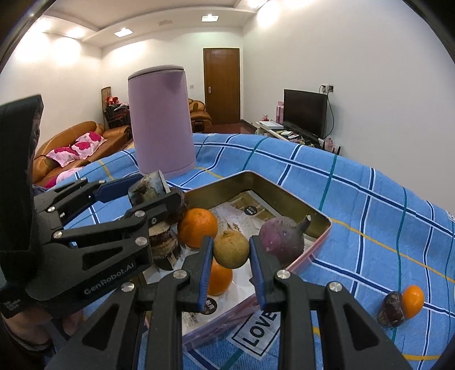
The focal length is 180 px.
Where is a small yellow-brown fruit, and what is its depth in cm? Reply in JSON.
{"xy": [231, 248], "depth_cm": 10.5}
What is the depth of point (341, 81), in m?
1.085
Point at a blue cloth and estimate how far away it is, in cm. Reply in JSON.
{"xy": [370, 199], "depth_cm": 21.8}
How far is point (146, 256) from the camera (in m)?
0.085
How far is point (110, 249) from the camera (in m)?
0.074
